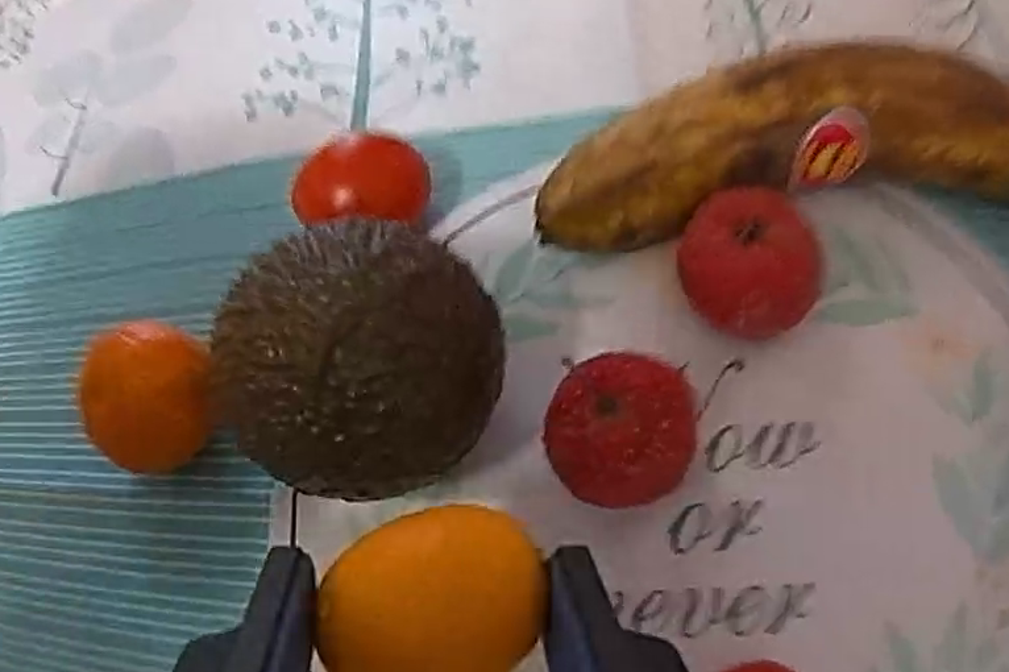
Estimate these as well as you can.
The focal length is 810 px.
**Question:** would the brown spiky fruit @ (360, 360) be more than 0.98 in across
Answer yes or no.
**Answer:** yes

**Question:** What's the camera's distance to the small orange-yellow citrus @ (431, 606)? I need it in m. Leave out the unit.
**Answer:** 0.108

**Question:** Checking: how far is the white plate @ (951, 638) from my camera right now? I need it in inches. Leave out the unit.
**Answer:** 5.5

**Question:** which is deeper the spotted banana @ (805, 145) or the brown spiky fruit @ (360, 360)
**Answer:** spotted banana

